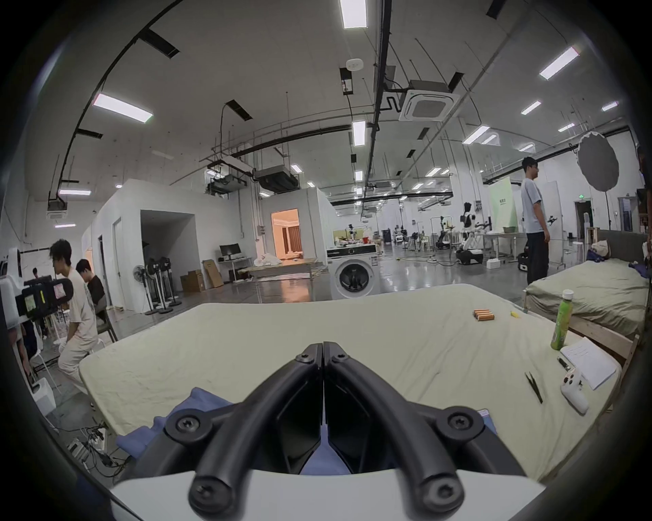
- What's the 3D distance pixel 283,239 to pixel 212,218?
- Approximately 2.93m.
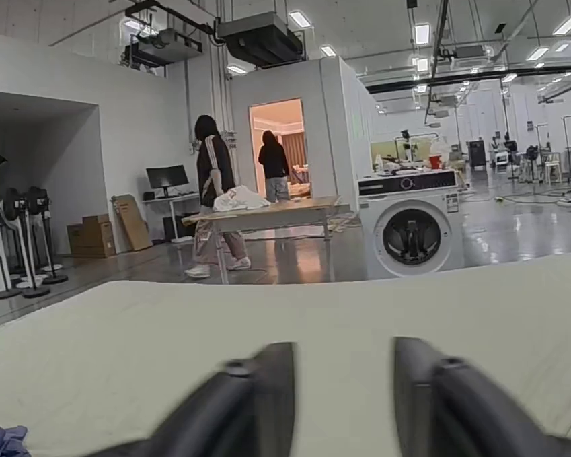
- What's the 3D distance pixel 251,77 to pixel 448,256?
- Approximately 6.44m.
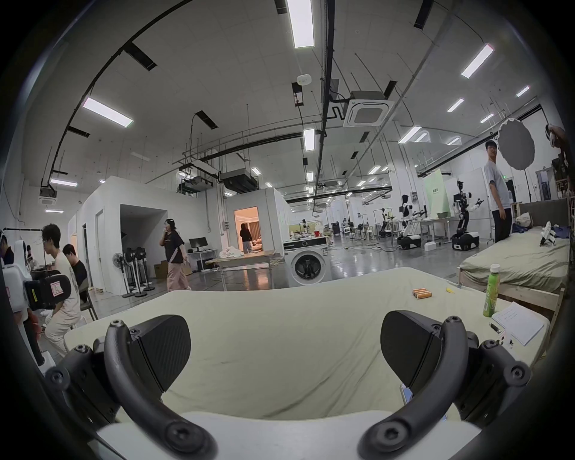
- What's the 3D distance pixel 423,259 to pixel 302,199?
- Approximately 6.42m.
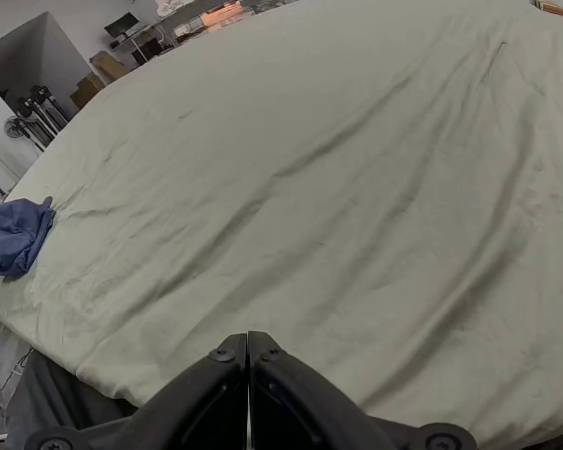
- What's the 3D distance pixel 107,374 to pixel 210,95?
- Approximately 0.42m.
